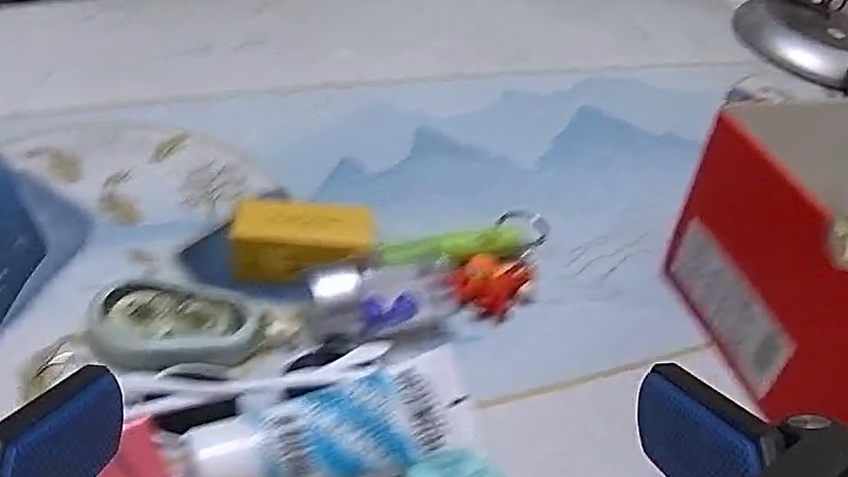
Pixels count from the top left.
If the yellow block at (279,242) and the green keychain swapped places, would the yellow block at (279,242) end up farther right in the picture?
yes
Turn this picture upside down. Is the yellow block at (279,242) then on the right or left of the green keychain?
right
